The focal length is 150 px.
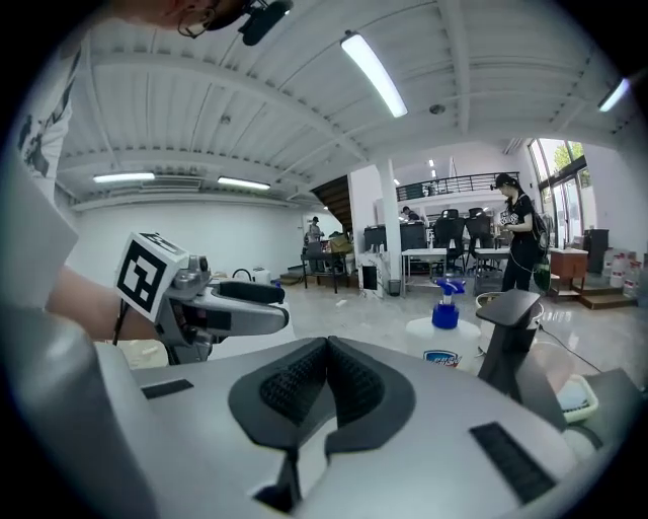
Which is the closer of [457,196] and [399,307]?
[399,307]

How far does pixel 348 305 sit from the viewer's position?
109.08 inches

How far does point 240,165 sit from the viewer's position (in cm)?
273.1

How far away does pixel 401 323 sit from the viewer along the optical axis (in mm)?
1907

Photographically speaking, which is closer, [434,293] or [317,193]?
[434,293]

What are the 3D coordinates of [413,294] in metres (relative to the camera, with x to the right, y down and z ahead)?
(1.739, 0.698, 2.786)

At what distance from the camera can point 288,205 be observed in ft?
16.845

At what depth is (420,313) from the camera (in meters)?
2.047

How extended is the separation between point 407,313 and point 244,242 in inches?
185.52

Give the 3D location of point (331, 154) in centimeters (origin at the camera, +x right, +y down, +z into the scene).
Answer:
(11.7, -235.7, 305.7)

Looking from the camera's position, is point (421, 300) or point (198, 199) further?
point (198, 199)

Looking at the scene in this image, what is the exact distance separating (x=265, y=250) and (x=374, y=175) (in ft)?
13.971

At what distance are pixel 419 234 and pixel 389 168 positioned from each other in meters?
1.504

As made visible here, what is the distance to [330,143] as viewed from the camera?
94.81 inches

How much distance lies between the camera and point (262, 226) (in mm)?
4917

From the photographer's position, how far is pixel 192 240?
135.68 inches

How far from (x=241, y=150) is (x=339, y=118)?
195.7cm

